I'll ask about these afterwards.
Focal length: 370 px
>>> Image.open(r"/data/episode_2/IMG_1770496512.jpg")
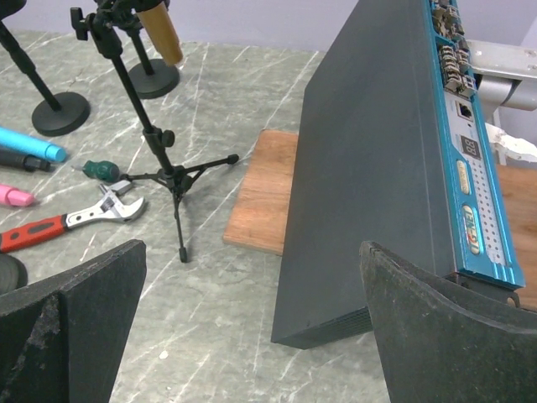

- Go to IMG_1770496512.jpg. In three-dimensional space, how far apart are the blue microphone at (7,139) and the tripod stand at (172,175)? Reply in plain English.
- Just about 35.8 cm.
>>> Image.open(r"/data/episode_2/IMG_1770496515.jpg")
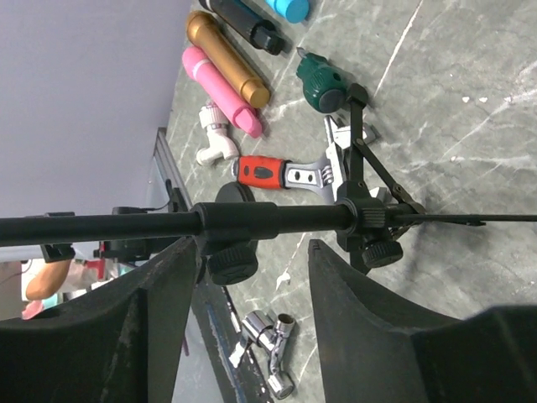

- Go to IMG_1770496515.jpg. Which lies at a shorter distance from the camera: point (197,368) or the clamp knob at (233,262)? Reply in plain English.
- I'd say the clamp knob at (233,262).
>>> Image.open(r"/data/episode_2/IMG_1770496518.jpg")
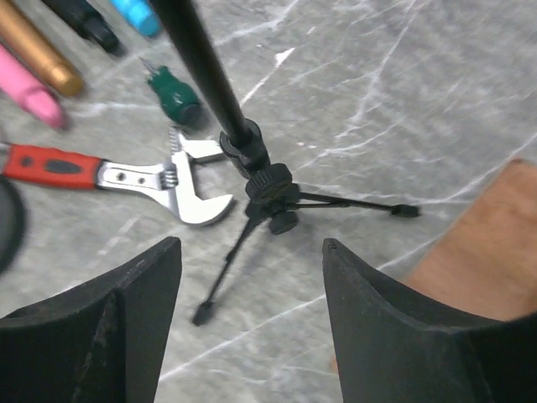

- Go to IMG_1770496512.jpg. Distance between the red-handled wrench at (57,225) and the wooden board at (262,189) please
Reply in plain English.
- Best guess: 32.2 cm.
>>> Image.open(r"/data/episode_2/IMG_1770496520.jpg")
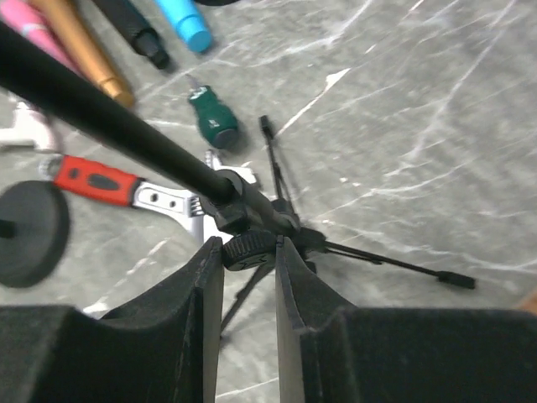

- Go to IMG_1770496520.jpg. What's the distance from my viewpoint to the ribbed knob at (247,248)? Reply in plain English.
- It's 12.8 cm away.
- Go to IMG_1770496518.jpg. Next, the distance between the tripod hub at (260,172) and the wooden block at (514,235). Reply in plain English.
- Close to 22.2 cm.
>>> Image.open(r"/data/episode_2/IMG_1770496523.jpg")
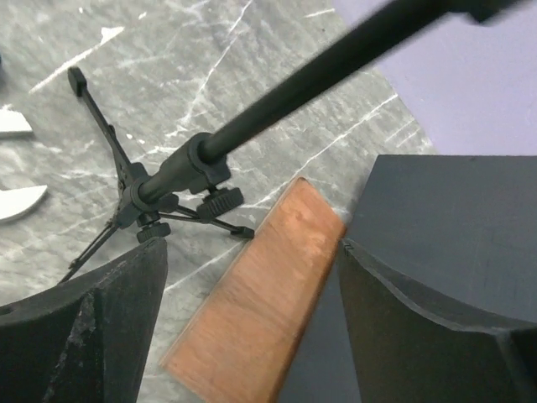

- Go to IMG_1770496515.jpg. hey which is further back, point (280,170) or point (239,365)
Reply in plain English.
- Point (239,365), by depth.
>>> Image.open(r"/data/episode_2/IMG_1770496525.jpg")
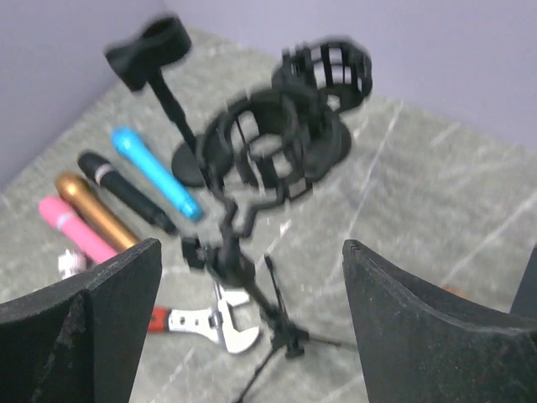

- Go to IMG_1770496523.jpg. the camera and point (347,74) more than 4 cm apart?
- Yes
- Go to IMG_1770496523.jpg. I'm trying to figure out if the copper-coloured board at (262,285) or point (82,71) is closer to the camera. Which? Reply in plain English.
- I'd say point (82,71).
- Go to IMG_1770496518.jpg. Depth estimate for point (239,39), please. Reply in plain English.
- Roughly 35.7 cm from the viewpoint.
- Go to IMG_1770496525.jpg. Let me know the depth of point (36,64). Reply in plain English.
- About 66.6 cm.
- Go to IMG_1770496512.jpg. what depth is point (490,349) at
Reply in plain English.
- I'd say 6.1 cm.
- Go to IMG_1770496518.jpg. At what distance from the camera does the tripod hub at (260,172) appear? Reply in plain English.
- It's 16.5 cm away.
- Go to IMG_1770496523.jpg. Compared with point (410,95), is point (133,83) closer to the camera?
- Yes
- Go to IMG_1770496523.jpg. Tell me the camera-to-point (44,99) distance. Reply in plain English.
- Roughly 26.6 cm from the viewpoint.
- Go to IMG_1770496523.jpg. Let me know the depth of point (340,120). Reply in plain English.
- Roughly 45.1 cm.
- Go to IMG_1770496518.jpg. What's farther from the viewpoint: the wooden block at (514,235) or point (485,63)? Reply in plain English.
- My answer is point (485,63).
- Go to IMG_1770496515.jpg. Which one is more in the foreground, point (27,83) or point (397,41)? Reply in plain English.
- Point (397,41) is the nearer one.
